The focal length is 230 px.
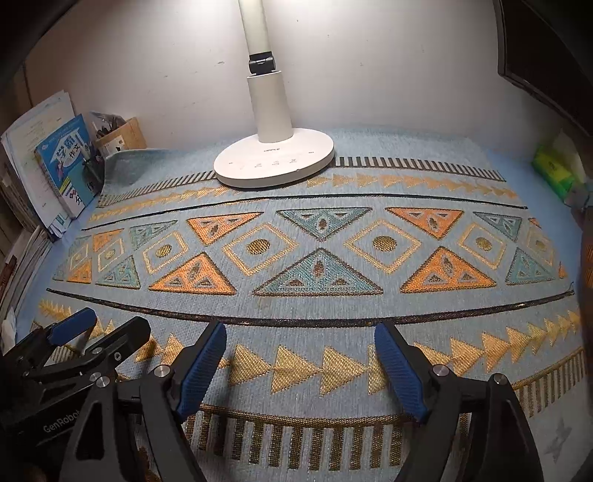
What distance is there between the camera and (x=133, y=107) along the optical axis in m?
0.27

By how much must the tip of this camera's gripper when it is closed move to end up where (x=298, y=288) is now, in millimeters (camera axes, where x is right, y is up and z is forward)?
(-1, 20, 20)

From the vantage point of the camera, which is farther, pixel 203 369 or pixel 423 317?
pixel 423 317

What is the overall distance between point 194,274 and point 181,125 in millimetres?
319

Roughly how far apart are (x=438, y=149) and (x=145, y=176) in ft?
1.60

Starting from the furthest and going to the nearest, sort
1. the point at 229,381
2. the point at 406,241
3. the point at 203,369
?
the point at 406,241, the point at 229,381, the point at 203,369

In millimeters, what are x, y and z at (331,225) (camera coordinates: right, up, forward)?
(26, 30, 182)

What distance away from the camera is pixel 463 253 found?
0.486 feet

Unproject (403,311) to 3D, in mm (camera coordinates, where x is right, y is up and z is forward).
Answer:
(64, -30, 129)

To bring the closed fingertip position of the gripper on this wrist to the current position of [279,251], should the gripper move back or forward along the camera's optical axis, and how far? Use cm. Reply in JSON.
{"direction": "forward", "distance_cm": 4.2}

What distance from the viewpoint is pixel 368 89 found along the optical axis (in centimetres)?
25.5

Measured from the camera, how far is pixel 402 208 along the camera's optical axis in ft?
0.61

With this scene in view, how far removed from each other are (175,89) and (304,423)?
1.509 feet

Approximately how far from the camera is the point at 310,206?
0.20m

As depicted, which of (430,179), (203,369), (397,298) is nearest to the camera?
(203,369)

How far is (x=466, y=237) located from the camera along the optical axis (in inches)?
6.21

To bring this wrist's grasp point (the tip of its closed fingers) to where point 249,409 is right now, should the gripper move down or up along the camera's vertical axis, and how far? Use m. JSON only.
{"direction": "down", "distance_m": 0.042}

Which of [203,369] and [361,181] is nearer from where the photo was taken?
[203,369]

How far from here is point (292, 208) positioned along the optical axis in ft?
0.67

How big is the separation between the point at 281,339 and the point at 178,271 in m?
0.11

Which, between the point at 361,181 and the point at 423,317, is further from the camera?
the point at 361,181

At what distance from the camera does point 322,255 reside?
6.46 inches

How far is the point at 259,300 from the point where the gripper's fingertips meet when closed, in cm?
3.4

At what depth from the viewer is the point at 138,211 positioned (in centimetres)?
25.1

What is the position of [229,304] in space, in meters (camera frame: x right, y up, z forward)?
(-0.047, -0.028, 0.147)

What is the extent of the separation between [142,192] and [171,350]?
0.922 ft

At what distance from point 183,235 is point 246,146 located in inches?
6.33
